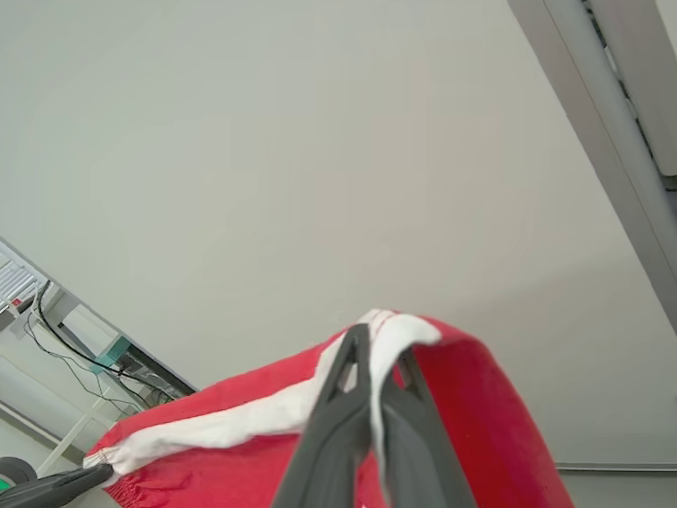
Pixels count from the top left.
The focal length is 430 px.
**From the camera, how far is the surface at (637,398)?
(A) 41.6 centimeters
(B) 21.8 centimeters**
(A)

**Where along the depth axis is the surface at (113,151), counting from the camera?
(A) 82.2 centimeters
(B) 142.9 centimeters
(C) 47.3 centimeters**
(C)

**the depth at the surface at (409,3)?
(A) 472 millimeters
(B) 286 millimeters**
(B)

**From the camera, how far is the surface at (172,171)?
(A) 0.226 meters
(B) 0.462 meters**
(B)

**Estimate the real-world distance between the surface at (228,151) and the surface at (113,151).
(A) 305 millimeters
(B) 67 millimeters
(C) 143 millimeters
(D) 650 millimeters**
(C)

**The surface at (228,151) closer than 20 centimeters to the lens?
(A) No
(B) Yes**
(A)

